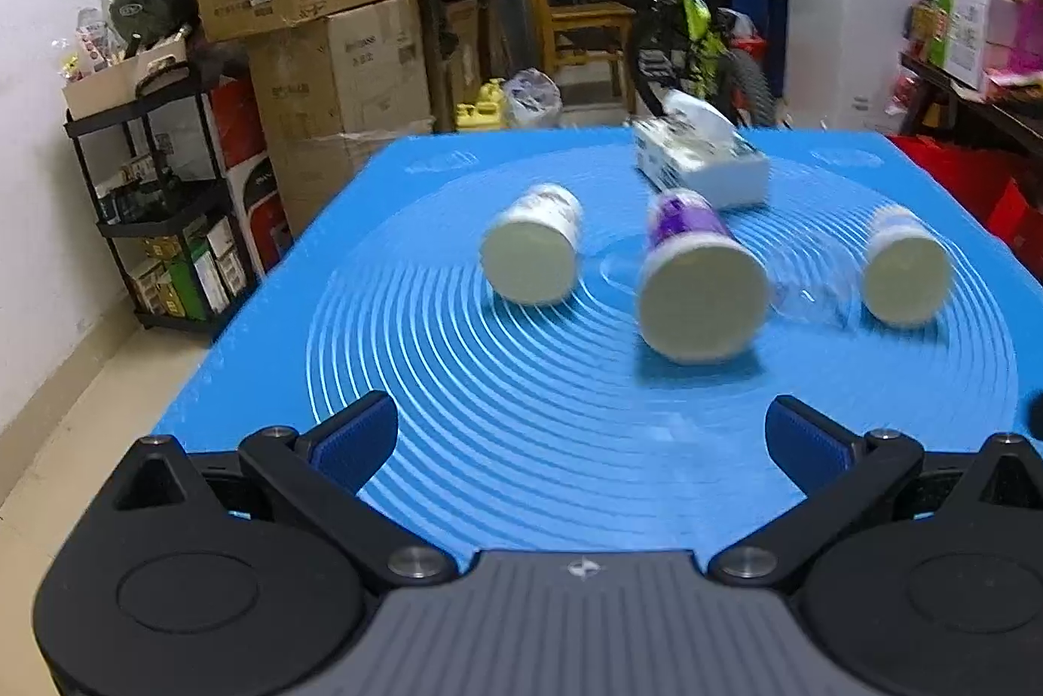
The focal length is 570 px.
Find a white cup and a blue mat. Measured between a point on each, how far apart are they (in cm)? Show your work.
White cup: at (530, 253), depth ~ 37.2 cm
Blue mat: at (553, 435), depth ~ 29.1 cm
Offset across the image ~ 10.0 cm
Depth offset = 37.2 - 29.1 = 8.1 cm
Distance = sqrt(offset across the image**2 + depth offset**2) = sqrt(10.0**2 + 8.1**2) = 12.9 cm
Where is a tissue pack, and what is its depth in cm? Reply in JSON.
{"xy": [698, 159], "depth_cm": 47.8}
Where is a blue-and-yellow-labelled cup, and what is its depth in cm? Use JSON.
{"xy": [904, 268], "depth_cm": 33.1}
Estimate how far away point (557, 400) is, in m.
0.32
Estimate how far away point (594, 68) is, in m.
2.77
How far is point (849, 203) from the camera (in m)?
0.51
